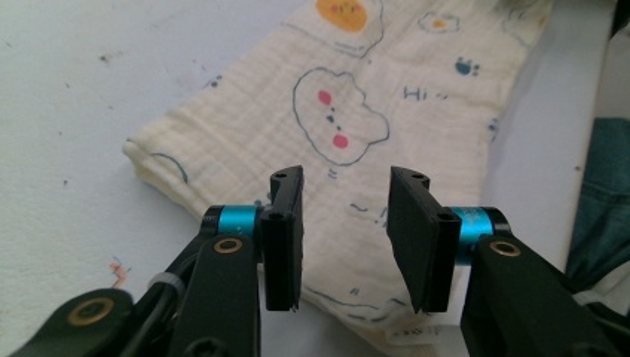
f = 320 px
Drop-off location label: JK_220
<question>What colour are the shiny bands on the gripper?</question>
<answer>Bright blue</answer>
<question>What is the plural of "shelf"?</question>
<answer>The plural of "shelf" is "shelves".</answer>
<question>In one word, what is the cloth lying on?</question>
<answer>Table</answer>
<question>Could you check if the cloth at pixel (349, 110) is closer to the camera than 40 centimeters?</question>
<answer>Yes.</answer>
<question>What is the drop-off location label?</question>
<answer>JK_220</answer>
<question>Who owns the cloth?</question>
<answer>I can't tell who owns it from the photo.</answer>
